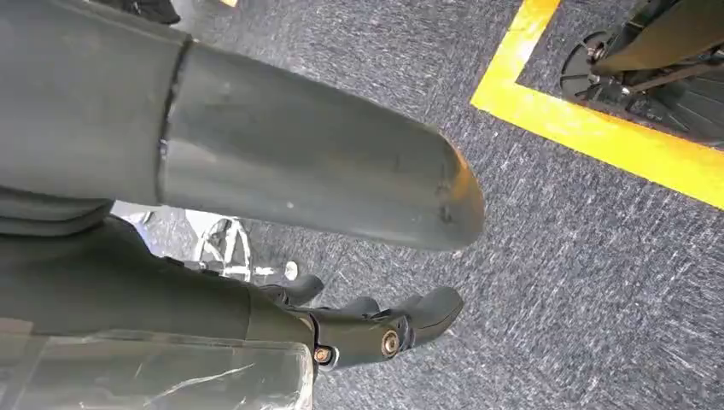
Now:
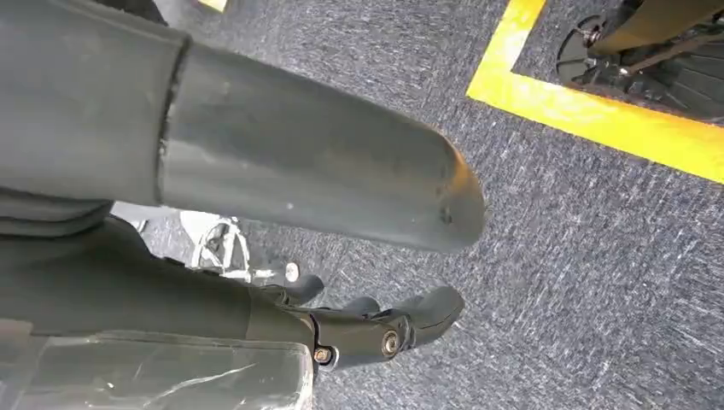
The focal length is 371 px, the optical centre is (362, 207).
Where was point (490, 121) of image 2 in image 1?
[492, 132]
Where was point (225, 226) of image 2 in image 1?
[228, 222]
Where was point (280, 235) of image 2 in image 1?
[281, 233]
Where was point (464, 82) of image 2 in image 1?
[468, 91]
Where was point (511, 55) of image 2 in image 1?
[516, 67]
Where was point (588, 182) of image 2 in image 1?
[586, 198]
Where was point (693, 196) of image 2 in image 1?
[689, 218]
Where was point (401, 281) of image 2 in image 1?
[397, 285]
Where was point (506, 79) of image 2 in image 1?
[510, 90]
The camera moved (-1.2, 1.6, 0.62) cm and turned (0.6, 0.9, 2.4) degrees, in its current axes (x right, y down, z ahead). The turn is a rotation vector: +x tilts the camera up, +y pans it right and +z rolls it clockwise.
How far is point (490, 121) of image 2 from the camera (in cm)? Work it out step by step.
In image 1: (492, 132)
Lens distortion: small
With the camera's turn undone = (492, 132) rotated by (-0.6, -0.9, -2.4) degrees = (482, 131)
Parallax in y = 131 − 121 = 10 px
Pixels from centre = 131 − 207 = -76 px
Depth = (focal length × move down − pixels from centre × move ahead) / parallax = (371 × 1.6 − (-76) × 0.62) / 10 = (593.6 − (-47.12)) / 10 = 640.72 / 10 = 64.1 cm
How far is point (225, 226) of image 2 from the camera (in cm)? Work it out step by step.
In image 1: (228, 222)
Lens distortion: small
With the camera's turn undone = (228, 222) rotated by (-0.6, -0.9, -2.4) degrees = (222, 232)
Parallax in y = 232 − 226 = 6 px, too small to triangulate
Depth by eye ≈ 110.6 cm
